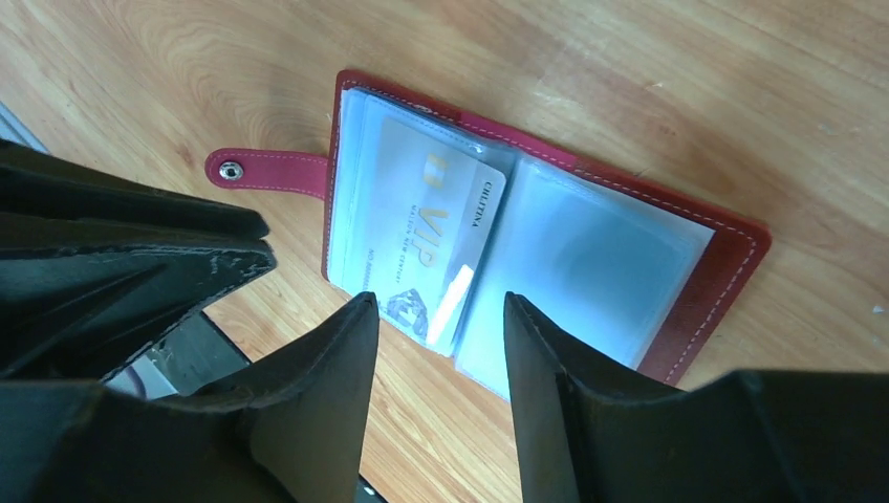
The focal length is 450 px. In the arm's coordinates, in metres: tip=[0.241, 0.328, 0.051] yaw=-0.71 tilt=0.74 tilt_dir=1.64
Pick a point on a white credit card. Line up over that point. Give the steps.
White credit card: pixel (417, 246)
Where the gripper would land: (465, 272)
Error right in the picture ≈ -0.021 m
Error up in the picture ≈ 0.007 m
Picture right, in the arm's axes = (cos(yaw), sin(yaw)) = (cos(-0.71), sin(-0.71)) = (0.758, -0.652)
Picture up, in the arm's axes = (-sin(yaw), cos(yaw)) = (0.652, 0.758)
Move = error right × picture right + error up × picture up = -0.021 × (0.758, -0.652) + 0.007 × (0.652, 0.758) = (-0.011, 0.019) m
Target = tip + move = (0.241, 0.328) + (-0.011, 0.019) = (0.230, 0.347) m
Distance to move = √((-0.011)² + 0.019²) = 0.022 m
Lined up to begin with (within 0.02 m)? 0.022 ≥ 0.02, so no
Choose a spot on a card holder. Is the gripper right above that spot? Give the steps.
Card holder: pixel (625, 256)
Where the gripper would land: (465, 272)
Error right in the picture ≈ 0.056 m
Error up in the picture ≈ 0.019 m
Picture right, in the arm's axes = (cos(yaw), sin(yaw)) = (cos(-0.71), sin(-0.71)) = (0.758, -0.652)
Picture up, in the arm's axes = (-sin(yaw), cos(yaw)) = (0.652, 0.758)
Move = error right × picture right + error up × picture up = 0.056 × (0.758, -0.652) + 0.019 × (0.652, 0.758) = (0.055, -0.022) m
Target = tip + move = (0.241, 0.328) + (0.055, -0.022) = (0.296, 0.306) m
Distance to move = √(0.055² + (-0.022)²) = 0.059 m
Lined up (within 0.02 m)? 0.059 ≥ 0.02, so no
